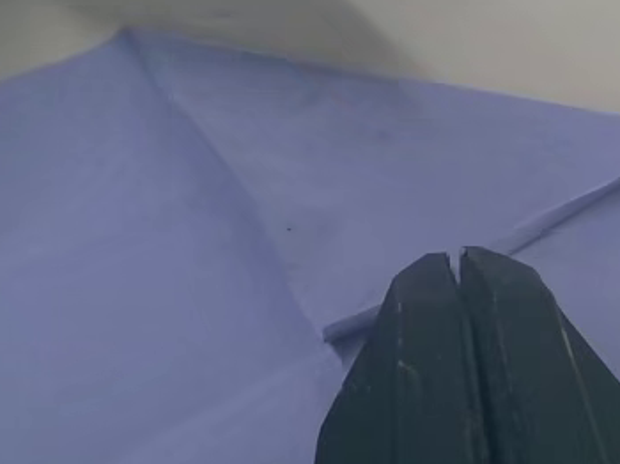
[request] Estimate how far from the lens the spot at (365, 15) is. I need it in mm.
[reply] Somewhere near 148 mm.
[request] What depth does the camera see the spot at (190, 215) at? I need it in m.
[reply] Around 0.122 m.
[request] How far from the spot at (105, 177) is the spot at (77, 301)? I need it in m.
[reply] Roughly 0.025 m in a straight line.
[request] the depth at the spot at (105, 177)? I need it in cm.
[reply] About 13.0 cm.
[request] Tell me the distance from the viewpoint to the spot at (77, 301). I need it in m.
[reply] 0.116 m or so.
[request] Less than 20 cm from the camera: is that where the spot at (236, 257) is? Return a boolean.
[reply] true
